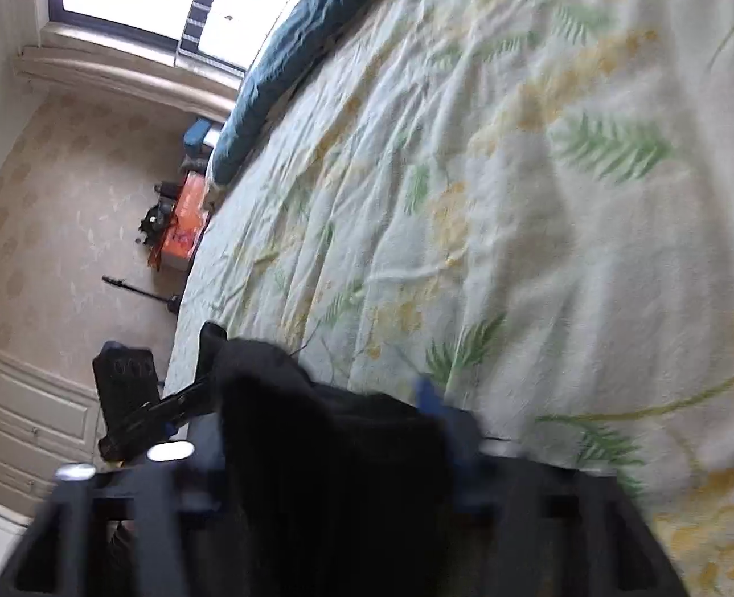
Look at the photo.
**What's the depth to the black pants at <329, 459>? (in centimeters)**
7.5 cm.

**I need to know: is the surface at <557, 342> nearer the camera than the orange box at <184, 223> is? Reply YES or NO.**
YES.

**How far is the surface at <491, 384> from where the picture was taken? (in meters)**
0.102 m.

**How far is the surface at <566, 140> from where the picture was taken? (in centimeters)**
10.2 cm.

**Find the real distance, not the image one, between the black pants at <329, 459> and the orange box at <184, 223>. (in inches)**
76.5 in.

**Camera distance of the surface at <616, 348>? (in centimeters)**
7.2 cm.

